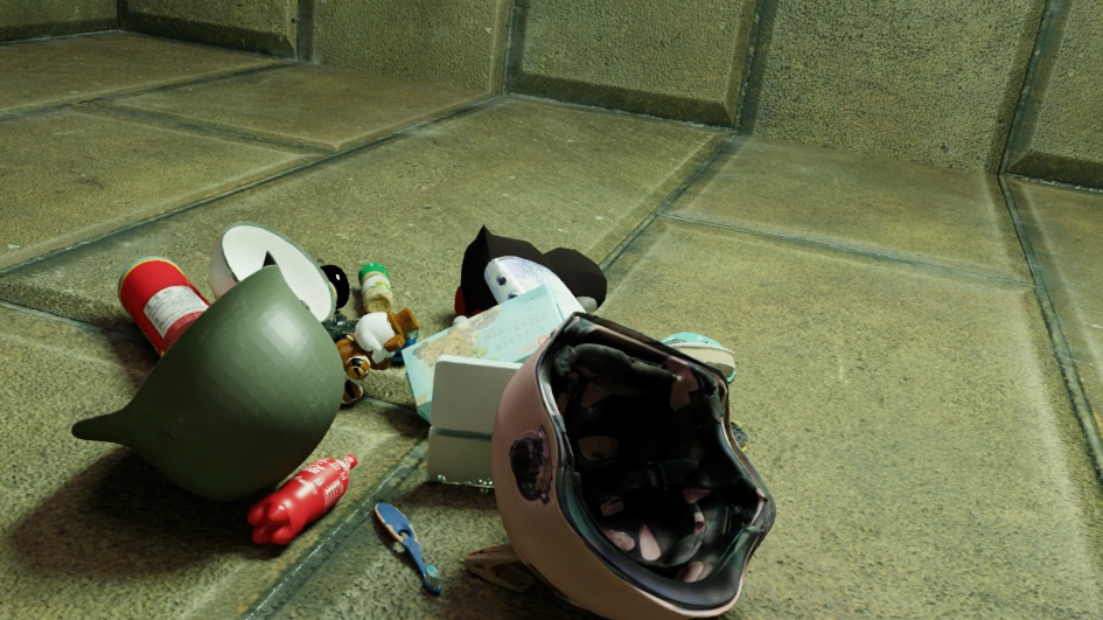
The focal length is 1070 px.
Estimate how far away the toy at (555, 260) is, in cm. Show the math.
Opposite edges: (461, 267), (606, 296)
Actual size ≈ 18.8 cm
Size in the image = √((606 − 461)² + (296 − 267)²) = 148 px
Depth = focal length × actual size / size in the image = 1070 × 18.8 / 148 = 135.9 cm
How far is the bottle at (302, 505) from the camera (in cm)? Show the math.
Opposite edges: (252, 539), (356, 459)
Actual size ≈ 11.4 cm
Size in the image = √((356 − 252)² + (539 − 459)²) = 131 px
Depth = focal length × actual size / size in the image = 1070 × 11.4 / 131 = 93.1 cm
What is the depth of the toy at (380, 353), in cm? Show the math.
Opposite edges: (342, 396), (419, 328)
Actual size ≈ 11.0 cm
Size in the image = √((419 − 342)² + (396 − 328)²) = 103 px
Depth = focal length × actual size / size in the image = 1070 × 11.0 / 103 = 114.3 cm
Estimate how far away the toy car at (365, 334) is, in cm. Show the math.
Opposite edges: (329, 334), (418, 323)
Actual size ≈ 10.6 cm
Size in the image = √((418 − 329)² + (334 − 323)²) = 90 px
Depth = focal length × actual size / size in the image = 1070 × 10.6 / 90 = 126.0 cm
